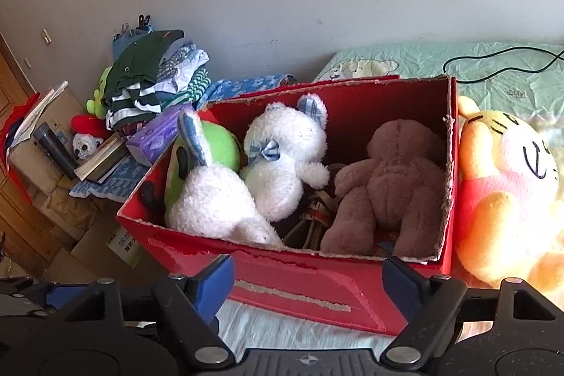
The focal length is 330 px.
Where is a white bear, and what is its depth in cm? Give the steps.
Pixel: (285, 140)
Endpoints: (248, 159), (322, 156)
Size in pixels = √((322 - 248)² + (159 - 156)²) = 74 px
Actual size ≈ 6.9 cm
Distance from the camera = focal length × actual size / size in pixels = 330 × 6.9 / 74 = 30.8 cm
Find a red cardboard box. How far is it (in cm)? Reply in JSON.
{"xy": [307, 284], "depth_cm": 20.8}
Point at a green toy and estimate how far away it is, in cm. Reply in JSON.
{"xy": [224, 143], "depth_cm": 31.6}
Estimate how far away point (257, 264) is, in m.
0.210
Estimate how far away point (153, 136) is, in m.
0.596
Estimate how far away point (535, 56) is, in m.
0.455
